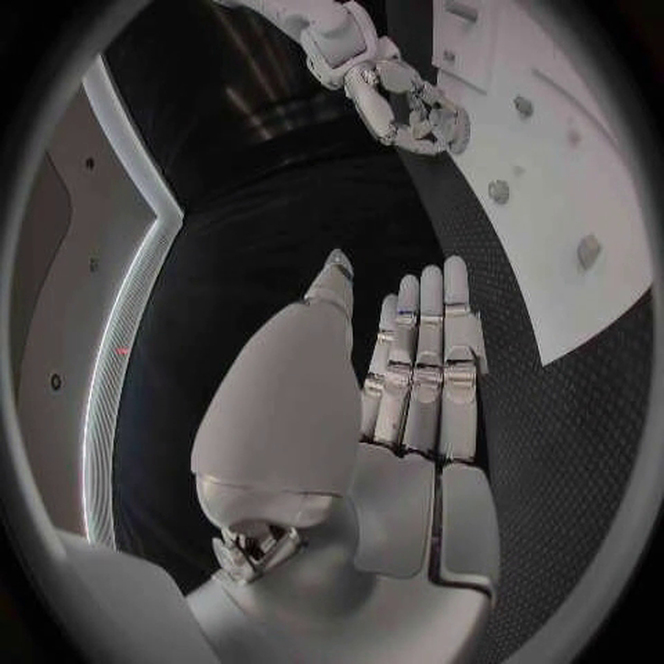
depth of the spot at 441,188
Close to 13.0 inches.
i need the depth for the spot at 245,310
The spot at 245,310 sits about 33.8 inches away.
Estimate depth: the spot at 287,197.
About 45.5 inches.
